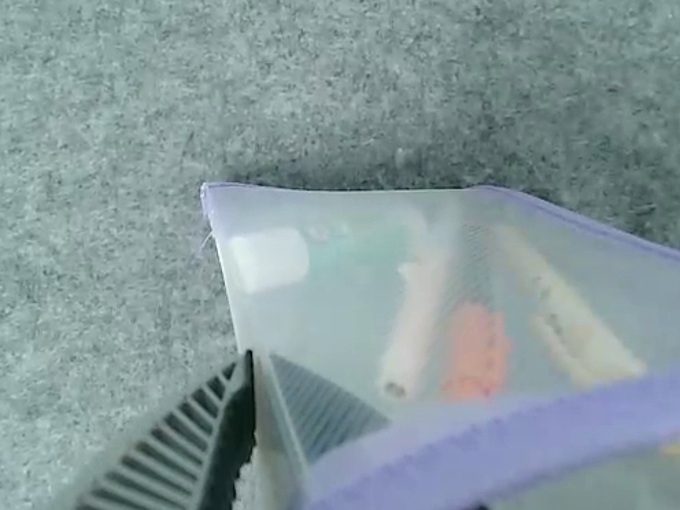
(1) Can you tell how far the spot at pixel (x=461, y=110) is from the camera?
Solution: ~0.281 m
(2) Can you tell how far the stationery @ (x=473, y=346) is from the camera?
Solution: ~0.197 m
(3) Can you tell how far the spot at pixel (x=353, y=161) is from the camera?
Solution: ~0.279 m
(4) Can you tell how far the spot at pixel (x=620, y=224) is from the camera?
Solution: ~0.265 m
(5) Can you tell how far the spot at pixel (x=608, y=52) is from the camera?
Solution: ~0.283 m
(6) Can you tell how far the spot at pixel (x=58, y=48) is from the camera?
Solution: ~0.282 m
